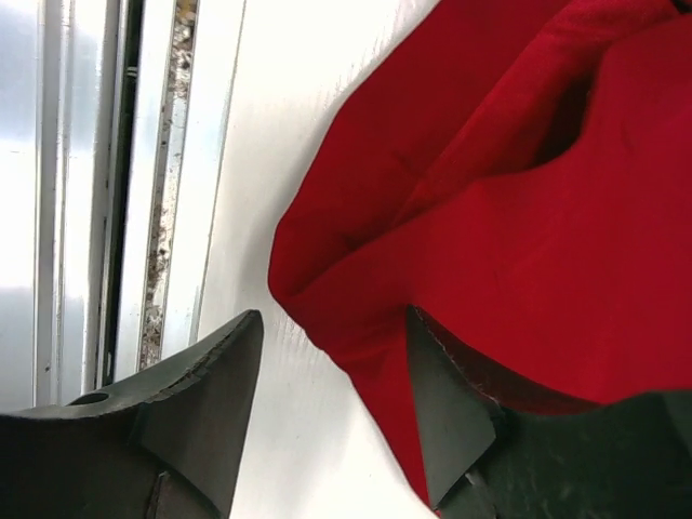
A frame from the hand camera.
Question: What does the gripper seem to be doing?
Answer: Picking up or moving some fabric

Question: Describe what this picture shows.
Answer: Two dark gripper fingers are at the edge of a piece of red fabric lying on a white surface, with metal tracks holding some dirt along the left side.

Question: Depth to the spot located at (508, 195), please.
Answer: 6.3 in

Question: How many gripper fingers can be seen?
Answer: Two

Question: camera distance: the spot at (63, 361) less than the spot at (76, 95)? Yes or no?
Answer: no

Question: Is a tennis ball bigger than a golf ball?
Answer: Yes, a tennis ball is bigger than a golf ball.

